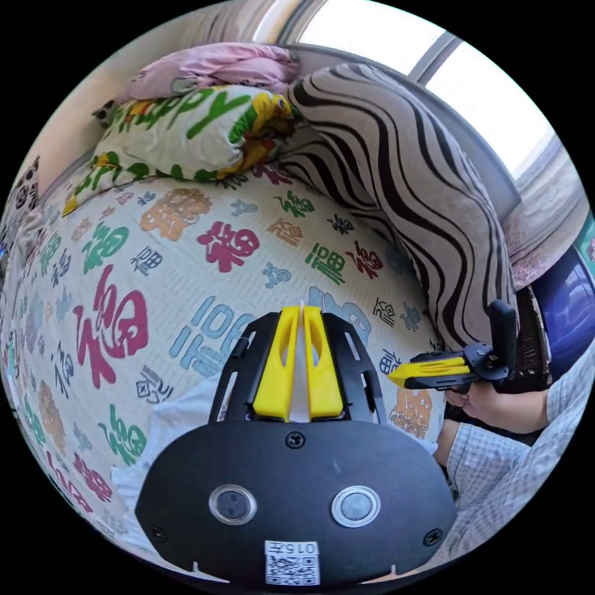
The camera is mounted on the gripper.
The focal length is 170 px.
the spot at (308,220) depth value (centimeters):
47
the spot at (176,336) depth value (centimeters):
26
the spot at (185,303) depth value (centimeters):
28
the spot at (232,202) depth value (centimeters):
41
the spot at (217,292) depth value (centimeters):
31
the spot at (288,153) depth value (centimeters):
48
